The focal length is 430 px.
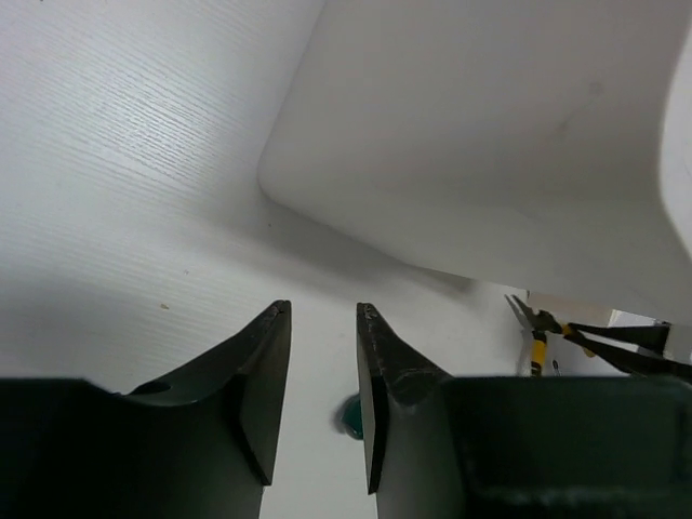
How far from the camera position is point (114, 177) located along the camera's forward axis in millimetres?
287

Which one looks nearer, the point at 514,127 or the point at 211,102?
the point at 514,127

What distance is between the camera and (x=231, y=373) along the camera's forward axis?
0.083 m

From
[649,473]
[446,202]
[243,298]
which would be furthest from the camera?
[243,298]

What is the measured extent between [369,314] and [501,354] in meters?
0.433

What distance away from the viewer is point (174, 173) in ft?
1.001

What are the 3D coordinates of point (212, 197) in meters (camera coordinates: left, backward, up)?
(0.095, -0.320, 0.050)

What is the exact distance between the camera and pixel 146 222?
0.300 meters

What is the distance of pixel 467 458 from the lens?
0.033 m

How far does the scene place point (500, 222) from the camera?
175 mm

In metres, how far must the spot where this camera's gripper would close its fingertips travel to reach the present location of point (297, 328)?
0.226

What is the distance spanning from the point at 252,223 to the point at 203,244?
0.042m

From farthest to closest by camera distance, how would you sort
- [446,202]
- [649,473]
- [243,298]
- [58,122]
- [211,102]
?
[243,298]
[211,102]
[58,122]
[446,202]
[649,473]

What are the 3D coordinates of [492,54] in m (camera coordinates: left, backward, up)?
(-0.055, -0.149, 0.074)

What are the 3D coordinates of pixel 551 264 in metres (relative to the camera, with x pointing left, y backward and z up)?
(-0.104, -0.205, 0.000)

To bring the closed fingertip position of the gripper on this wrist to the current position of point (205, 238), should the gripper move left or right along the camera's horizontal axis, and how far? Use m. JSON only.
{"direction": "left", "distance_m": 0.095}

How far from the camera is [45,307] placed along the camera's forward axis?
277 mm

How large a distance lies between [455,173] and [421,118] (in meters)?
0.032

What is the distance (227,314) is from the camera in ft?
1.108

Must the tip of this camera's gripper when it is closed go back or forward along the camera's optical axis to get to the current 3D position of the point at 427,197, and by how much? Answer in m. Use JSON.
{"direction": "forward", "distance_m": 0.037}

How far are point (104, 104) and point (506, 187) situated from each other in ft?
0.866

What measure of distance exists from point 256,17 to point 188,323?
238mm

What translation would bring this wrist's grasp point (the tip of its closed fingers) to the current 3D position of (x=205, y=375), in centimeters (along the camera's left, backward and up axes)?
(2.0, 6.7, -0.5)

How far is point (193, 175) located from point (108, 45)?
9.7 centimetres

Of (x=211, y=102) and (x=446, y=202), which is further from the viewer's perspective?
(x=211, y=102)

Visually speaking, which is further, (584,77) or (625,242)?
(625,242)

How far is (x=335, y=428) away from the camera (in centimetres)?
40.3
